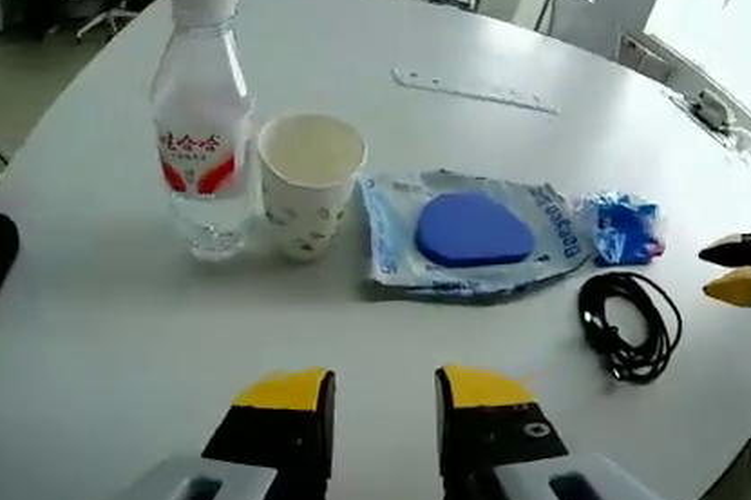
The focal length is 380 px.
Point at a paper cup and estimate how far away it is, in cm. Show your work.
Location: (312, 156)
Endpoints: (309, 114), (322, 254)
Size in the image = √((322 − 309)² + (254 − 114)²) = 141 px
Actual size ≈ 9.5 cm
Depth = focal length × actual size ÷ size in the image = 380 × 9.5 ÷ 141 = 25.6 cm
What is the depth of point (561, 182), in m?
0.425
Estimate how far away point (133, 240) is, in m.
0.230
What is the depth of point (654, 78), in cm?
200.9
